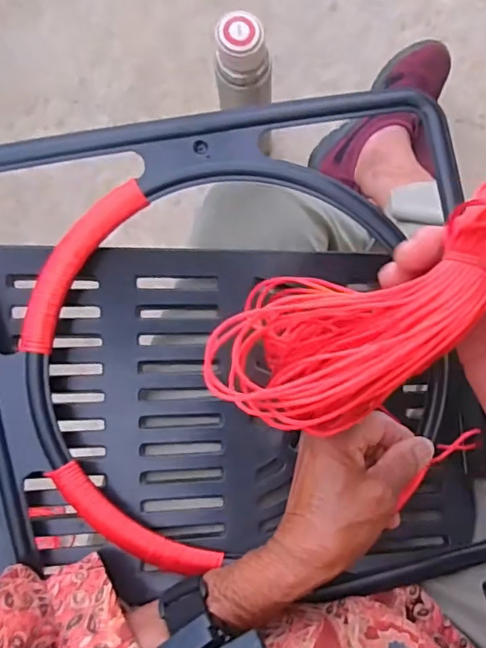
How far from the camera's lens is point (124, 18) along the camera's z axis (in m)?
0.934

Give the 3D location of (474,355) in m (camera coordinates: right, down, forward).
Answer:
(0.126, 0.020, 0.283)

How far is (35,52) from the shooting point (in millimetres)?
914

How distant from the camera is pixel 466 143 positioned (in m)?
0.873

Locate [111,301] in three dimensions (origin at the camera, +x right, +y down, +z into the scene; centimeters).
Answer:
(-8.4, -0.9, 39.4)

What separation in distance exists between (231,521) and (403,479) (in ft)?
0.413

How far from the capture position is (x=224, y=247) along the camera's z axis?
0.395 m

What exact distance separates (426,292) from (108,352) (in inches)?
9.15

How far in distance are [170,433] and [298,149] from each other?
59.6cm

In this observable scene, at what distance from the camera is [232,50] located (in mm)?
652

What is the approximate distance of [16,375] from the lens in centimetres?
36.5

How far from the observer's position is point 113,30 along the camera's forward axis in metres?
0.930

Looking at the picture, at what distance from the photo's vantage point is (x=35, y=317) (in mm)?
365

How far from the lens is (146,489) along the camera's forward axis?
381mm

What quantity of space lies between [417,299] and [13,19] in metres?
0.886

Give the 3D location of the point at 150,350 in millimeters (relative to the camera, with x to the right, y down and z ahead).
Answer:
(-59, 23, 397)
